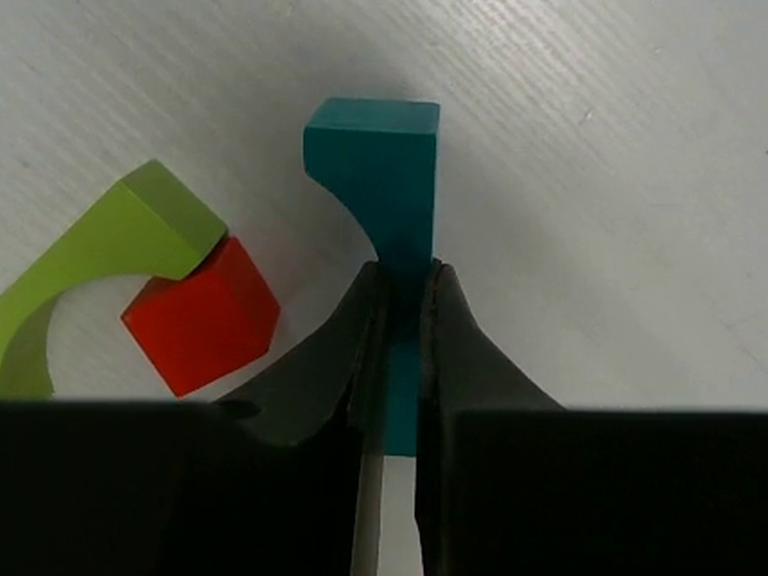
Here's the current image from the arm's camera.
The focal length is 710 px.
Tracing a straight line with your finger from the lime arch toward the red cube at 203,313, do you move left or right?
right

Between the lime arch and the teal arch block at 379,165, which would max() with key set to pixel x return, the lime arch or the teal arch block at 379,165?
the teal arch block

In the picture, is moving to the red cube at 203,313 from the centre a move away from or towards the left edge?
towards

